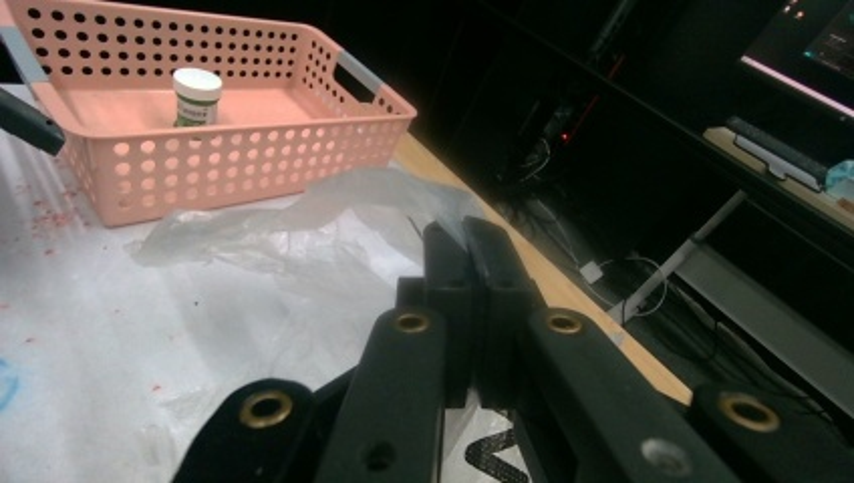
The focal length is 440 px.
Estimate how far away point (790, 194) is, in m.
0.863
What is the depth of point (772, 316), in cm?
137.2
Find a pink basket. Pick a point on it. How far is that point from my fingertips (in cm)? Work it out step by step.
Where the fingertips would meet: at (460, 266), depth ≈ 11.2 cm
Pink basket: at (202, 151), depth ≈ 31.1 cm
Ahead = object depth - fingertip depth = 31.1 - 11.2 = 19.9 cm
Right of the fingertips ≈ -16.8 cm
Down from the fingertips ≈ -7.0 cm
Straight-line distance = √(ahead² + right² + down²) = √(19.9² + (-16.8)² + (-7.0)²) = 27.0 cm
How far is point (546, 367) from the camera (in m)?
0.064
